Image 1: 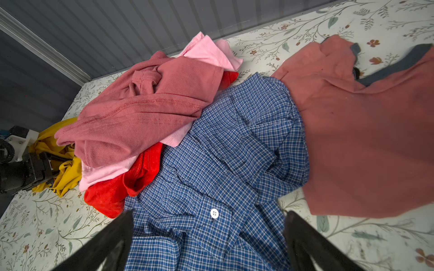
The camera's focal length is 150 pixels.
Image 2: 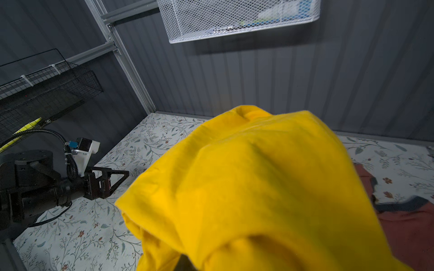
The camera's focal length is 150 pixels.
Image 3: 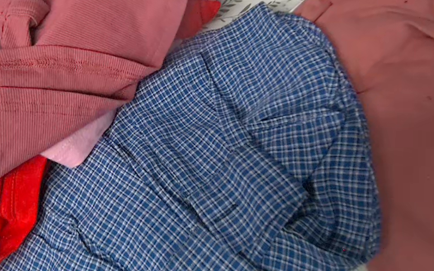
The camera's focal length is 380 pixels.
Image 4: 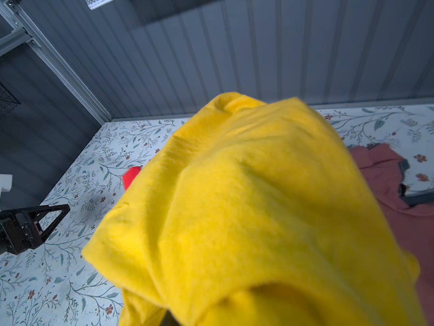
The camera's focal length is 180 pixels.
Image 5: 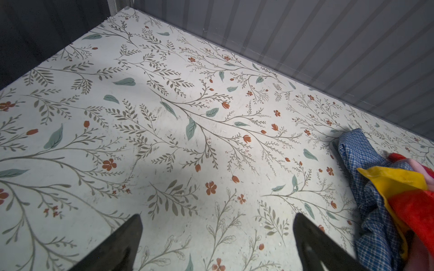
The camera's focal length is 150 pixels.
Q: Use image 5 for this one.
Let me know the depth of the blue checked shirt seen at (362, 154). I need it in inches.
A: 11.0 inches
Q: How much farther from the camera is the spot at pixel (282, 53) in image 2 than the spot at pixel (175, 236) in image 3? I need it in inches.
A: 8.1 inches
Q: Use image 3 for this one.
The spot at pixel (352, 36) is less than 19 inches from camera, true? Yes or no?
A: yes
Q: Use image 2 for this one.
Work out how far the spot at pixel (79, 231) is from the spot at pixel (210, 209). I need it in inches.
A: 25.1 inches
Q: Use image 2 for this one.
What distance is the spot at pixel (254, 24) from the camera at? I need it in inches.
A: 13.9 inches
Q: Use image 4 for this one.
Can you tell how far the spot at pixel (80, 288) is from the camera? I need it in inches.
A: 15.3 inches
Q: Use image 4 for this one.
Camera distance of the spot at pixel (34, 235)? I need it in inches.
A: 12.2 inches
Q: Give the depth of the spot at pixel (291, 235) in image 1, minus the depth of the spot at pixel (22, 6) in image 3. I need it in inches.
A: -7.2 inches
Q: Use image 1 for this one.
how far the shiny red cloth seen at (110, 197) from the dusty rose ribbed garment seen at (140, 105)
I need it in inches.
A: 6.3 inches
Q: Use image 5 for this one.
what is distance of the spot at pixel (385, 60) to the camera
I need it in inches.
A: 15.1 inches
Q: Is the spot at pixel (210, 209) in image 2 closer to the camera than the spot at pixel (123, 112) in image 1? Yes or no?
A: yes
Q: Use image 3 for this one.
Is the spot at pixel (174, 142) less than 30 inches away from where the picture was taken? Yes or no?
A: yes
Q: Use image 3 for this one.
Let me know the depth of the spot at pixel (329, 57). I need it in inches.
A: 11.1 inches
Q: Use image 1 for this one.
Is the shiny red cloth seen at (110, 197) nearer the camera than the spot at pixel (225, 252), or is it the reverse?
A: the spot at pixel (225, 252)
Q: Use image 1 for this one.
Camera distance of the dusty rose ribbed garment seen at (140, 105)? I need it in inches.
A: 10.0 inches
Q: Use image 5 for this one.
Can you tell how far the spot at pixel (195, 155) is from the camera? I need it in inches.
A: 8.8 inches
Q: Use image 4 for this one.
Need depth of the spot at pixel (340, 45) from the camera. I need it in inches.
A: 16.2 inches
